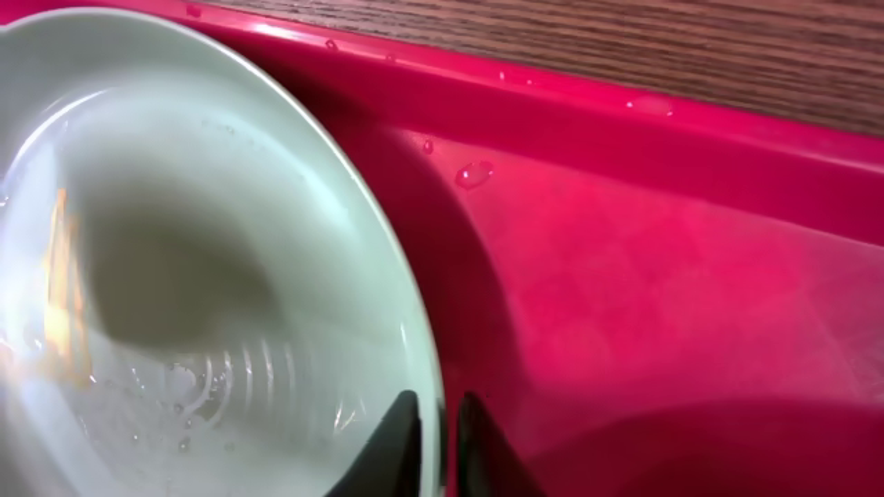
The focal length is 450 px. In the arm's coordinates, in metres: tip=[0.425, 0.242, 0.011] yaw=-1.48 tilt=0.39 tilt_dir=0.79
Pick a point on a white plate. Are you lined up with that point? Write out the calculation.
White plate: at (253, 337)
Spot straight below the gripper: (437, 411)
Error right in the image ≈ -0.051 m
Error up in the image ≈ 0.009 m
Image right, in the arm's axes = (cos(yaw), sin(yaw)) = (cos(-1.48), sin(-1.48)) = (0.091, -0.996)
Image up, in the arm's axes = (-sin(yaw), cos(yaw)) = (0.996, 0.091)
Move = error right · image right + error up · image up = -0.051 · (0.091, -0.996) + 0.009 · (0.996, 0.091) = (0.004, 0.052) m
Goal = tip + move = (0.425, 0.242) + (0.004, 0.052) = (0.429, 0.294) m
Length of the move = √(0.004² + 0.052²) = 0.052 m
Lined up (within 0.02 m)? 0.052 ≥ 0.02, so no
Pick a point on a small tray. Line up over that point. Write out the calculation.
Small tray: at (640, 229)
Spot straight below the gripper: (437, 411)
Error right in the image ≈ 0.040 m
Error up in the image ≈ 0.039 m
Image right, in the arm's axes = (cos(yaw), sin(yaw)) = (cos(-1.48), sin(-1.48)) = (0.091, -0.996)
Image up, in the arm's axes = (-sin(yaw), cos(yaw)) = (0.996, 0.091)
Move = error right · image right + error up · image up = 0.040 · (0.091, -0.996) + 0.039 · (0.996, 0.091) = (0.042, -0.036) m
Goal = tip + move = (0.425, 0.242) + (0.042, -0.036) = (0.467, 0.206) m
Length of the move = √(0.042² + (-0.036)²) = 0.055 m
Lined up to begin with (within 0.02 m)? 0.055 ≥ 0.02, so no
